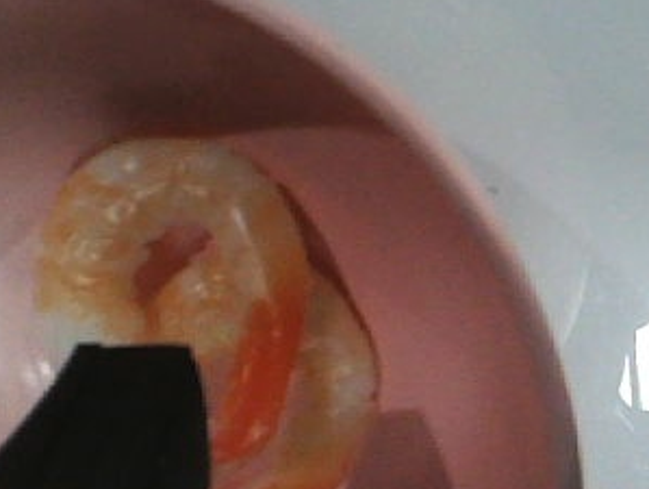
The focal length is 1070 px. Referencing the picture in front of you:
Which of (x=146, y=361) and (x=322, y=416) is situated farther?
(x=322, y=416)

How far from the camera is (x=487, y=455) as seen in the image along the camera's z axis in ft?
0.502

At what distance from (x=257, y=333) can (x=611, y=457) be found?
0.215 feet

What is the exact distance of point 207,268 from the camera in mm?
171

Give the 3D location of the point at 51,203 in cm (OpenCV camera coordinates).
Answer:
(-4.4, -0.7, 17.7)

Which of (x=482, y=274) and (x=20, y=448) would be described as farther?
(x=482, y=274)

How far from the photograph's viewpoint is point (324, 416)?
175mm

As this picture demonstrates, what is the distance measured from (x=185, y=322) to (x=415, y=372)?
38 millimetres

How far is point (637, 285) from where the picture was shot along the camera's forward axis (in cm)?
17.5

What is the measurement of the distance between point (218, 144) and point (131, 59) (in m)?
0.022

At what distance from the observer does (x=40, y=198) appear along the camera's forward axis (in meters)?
0.179

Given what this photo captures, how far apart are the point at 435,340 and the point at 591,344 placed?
3.2 centimetres

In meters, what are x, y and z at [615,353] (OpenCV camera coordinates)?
(0.049, 0.018, 0.180)

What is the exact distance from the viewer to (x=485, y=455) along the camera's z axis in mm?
153

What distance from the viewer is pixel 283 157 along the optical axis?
0.541 feet

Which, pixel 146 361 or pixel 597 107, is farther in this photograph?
pixel 597 107

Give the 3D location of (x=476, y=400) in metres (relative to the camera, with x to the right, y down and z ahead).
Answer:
(0.022, 0.023, 0.157)

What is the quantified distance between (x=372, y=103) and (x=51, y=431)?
0.066 m

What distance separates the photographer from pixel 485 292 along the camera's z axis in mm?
157

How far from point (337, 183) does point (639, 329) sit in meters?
0.058

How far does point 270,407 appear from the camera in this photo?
174 millimetres
